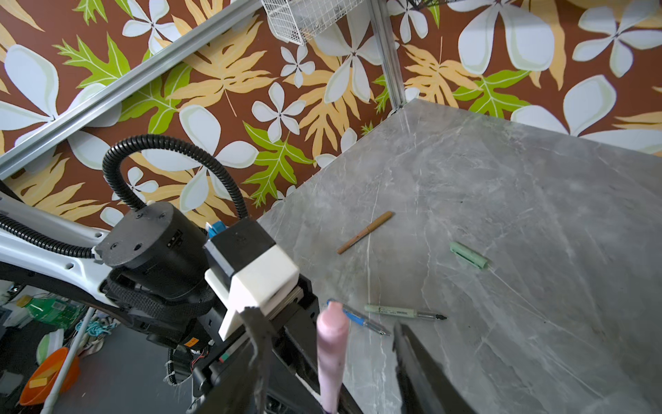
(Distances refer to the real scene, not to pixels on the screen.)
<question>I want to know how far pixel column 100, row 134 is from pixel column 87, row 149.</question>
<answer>Approx. 4.2 centimetres.</answer>
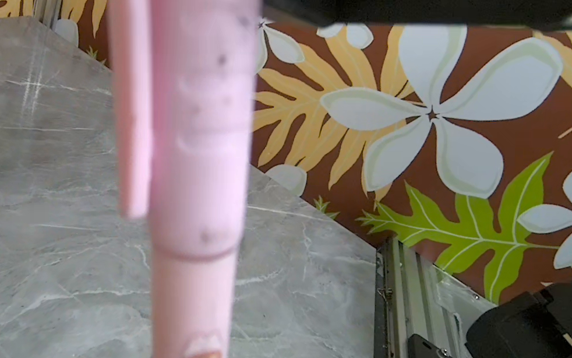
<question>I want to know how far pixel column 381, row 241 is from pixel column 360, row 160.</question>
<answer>Approx. 13.7 centimetres.</answer>
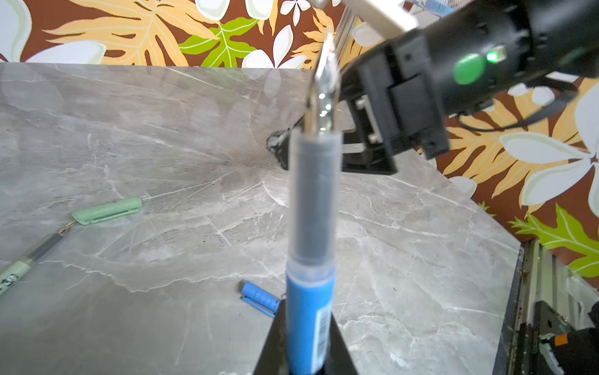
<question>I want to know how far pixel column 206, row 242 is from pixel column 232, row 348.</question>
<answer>Approx. 10.7 centimetres.</answer>
